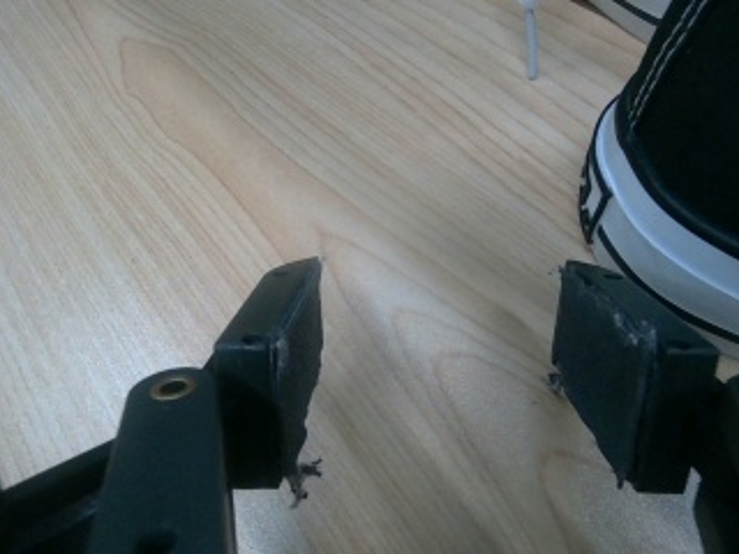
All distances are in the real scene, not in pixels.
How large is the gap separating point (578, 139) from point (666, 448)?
97 mm

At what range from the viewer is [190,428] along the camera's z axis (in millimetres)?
60

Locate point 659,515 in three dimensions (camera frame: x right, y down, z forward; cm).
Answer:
(5.5, 4.5, 9.2)

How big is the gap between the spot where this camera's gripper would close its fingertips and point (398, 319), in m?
0.011

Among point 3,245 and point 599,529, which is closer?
point 599,529

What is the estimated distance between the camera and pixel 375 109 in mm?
156

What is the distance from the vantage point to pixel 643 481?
0.224ft

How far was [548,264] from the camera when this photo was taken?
121 millimetres

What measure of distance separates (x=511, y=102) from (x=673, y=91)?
7.2cm

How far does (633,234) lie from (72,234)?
147mm

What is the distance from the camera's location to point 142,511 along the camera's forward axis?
49 millimetres

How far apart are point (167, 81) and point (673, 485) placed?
0.185 metres

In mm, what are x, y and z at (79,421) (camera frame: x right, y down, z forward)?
(-67, 34, 119)

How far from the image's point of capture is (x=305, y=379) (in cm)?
8.5

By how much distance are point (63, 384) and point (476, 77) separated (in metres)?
0.144

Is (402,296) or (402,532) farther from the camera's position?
(402,296)

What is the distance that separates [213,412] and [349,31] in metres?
0.155

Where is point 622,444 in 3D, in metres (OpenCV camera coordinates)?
(0.036, 0.024, 0.070)

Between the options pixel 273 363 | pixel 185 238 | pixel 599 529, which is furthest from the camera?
pixel 185 238

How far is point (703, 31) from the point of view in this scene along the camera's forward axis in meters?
0.073

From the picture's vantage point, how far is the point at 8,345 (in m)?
0.132

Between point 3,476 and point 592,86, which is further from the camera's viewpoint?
point 592,86

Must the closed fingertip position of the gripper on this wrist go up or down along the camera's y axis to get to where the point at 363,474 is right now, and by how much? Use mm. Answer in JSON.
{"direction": "down", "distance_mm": 34}

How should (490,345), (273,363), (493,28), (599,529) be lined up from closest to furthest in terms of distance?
(273,363) → (599,529) → (490,345) → (493,28)

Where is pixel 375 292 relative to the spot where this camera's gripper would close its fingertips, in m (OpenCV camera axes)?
(-0.012, -0.003, 0.012)

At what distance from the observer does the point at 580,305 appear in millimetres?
82

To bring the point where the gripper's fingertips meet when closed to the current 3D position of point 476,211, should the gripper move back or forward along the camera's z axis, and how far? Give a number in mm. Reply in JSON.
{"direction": "forward", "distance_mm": 20}
